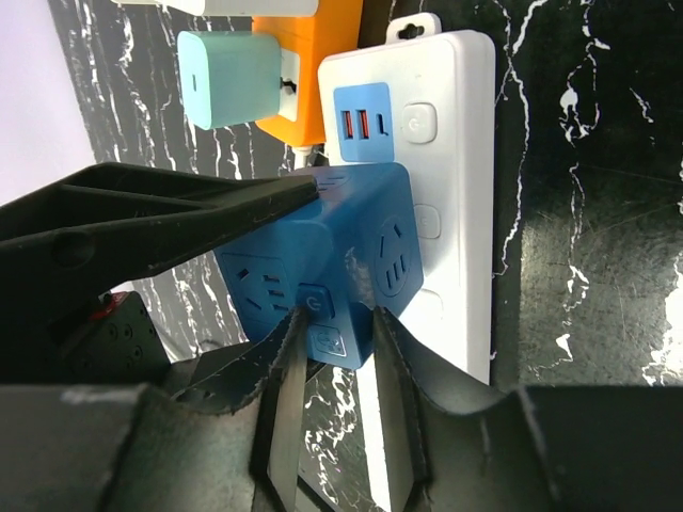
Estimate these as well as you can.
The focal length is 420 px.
From the camera's perspective, is 'to the right of the white power strip' a wrong description of where the orange-and-white plug is?
yes

If a bug swapped left and right in a detector, which object would it wrongly call the right one, the white power strip or the teal adapter?
the teal adapter

Would the white power strip have a smaller row number than the teal adapter in an image array where row 0 is the top?
no

If someone blew on the teal adapter from the side facing the middle of the photo, which way would it drift in the image, left or right?
left

